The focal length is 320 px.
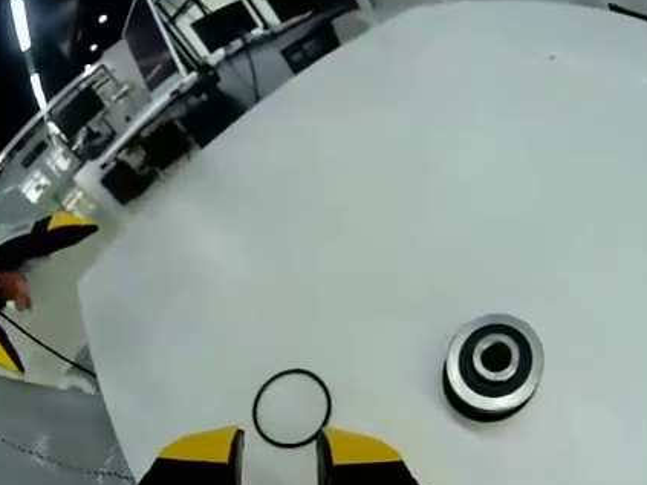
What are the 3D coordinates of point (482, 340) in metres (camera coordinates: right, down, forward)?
(0.065, 0.037, 0.116)

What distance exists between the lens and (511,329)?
0.113 meters

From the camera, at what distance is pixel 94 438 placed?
6.70 inches

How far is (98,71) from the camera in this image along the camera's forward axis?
3506 millimetres

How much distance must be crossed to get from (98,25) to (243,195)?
5.114 m

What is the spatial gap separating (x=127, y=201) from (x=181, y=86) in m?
3.324

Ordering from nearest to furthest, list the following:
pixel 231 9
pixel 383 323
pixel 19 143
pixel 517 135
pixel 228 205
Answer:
pixel 383 323 → pixel 517 135 → pixel 228 205 → pixel 231 9 → pixel 19 143

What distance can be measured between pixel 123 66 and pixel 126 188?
7.027 ft

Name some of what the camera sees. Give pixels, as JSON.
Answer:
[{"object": "ring", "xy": [292, 406]}]

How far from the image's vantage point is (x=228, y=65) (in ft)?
6.304

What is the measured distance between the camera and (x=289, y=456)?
130 mm

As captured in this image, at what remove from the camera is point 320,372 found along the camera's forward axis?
15.8 centimetres

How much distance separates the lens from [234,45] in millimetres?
2168

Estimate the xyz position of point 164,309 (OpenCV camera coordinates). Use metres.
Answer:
(-0.136, 0.057, 0.251)

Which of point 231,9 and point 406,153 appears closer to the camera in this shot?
point 406,153

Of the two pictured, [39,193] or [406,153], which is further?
[39,193]

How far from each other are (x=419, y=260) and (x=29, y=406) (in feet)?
1.009

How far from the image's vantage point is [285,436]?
5.46 inches
